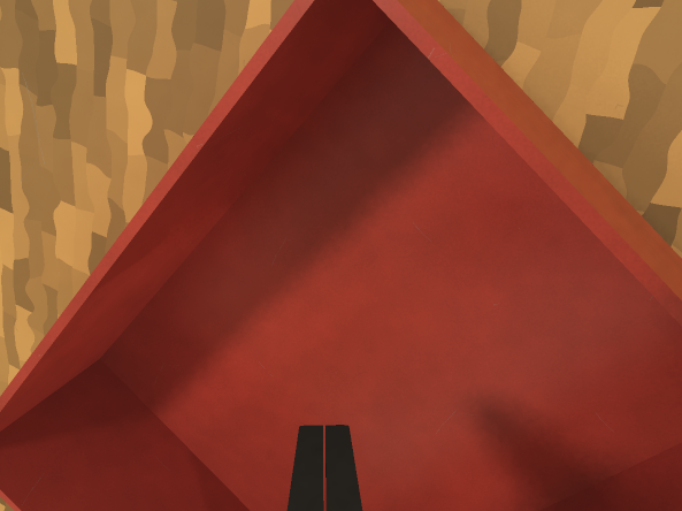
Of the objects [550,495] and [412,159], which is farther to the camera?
[550,495]

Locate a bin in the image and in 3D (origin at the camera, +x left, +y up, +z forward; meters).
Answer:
[382, 327], at (-0.018, -0.032, 0.251)

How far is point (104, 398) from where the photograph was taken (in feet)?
0.987

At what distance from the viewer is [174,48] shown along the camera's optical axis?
23.9cm

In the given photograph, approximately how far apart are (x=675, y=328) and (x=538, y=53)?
0.114 m

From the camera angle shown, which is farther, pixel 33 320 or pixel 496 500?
pixel 33 320

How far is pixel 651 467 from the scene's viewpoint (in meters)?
0.227

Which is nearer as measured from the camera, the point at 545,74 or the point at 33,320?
the point at 545,74

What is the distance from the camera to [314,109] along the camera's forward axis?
0.226 m

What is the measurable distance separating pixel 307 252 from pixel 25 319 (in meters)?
0.192

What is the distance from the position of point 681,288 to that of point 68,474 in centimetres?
26.5

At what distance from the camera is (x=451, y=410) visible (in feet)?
0.834

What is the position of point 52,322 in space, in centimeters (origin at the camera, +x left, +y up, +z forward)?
(16.7, -3.9, 32.1)

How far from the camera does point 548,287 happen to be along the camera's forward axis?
22.1cm

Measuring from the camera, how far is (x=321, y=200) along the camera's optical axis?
23.9 cm

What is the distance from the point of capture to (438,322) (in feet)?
0.791

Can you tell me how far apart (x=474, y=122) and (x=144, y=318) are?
0.193 m

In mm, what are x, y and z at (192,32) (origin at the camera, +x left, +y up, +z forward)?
(62, 93, 234)
